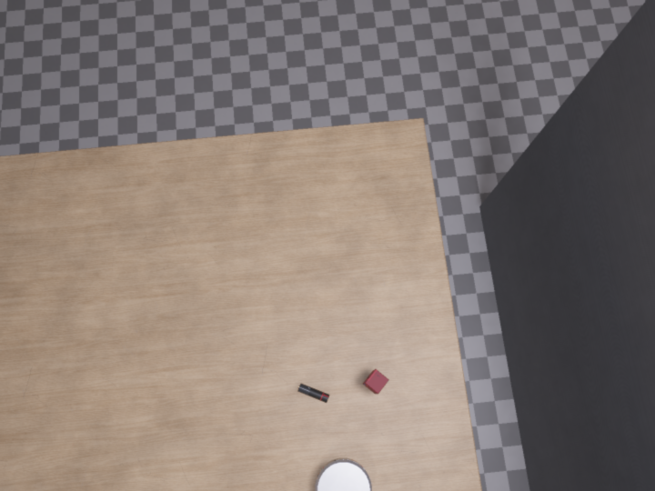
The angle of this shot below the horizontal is 75°.
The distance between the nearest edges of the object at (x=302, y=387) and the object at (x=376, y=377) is 5.5 cm.
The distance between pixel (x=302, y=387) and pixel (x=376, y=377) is 12.3 cm.
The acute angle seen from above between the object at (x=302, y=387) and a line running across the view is 21°.
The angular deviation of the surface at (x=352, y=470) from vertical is 89°.
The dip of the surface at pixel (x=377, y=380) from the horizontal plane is 0°.
